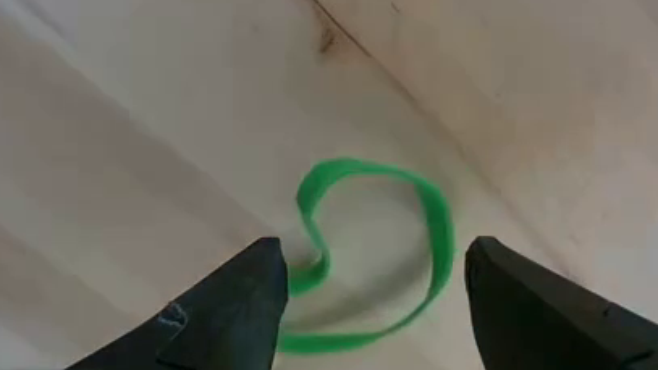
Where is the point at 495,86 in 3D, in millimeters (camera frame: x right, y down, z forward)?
(36, -21, 112)

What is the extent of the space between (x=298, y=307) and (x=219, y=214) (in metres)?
0.032

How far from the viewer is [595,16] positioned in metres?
0.106

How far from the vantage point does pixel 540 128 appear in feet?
0.379

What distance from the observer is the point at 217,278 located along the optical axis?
0.083 meters

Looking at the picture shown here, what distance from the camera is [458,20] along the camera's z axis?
107 millimetres

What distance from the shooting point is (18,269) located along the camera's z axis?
13.6 cm

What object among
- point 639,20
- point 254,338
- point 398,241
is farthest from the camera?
point 398,241

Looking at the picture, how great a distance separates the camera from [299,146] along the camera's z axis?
0.392ft

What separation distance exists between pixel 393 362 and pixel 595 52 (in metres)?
0.092

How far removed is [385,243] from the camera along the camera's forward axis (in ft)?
0.422

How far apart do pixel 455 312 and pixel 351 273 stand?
29mm

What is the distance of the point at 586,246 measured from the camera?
0.127m

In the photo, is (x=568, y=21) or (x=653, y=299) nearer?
(x=568, y=21)

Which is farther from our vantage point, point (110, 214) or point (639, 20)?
point (110, 214)

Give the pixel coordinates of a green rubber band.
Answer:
(369, 256)

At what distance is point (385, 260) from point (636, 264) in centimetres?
6.2

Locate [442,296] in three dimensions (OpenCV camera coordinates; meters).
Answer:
(0.029, 0.028, 0.134)
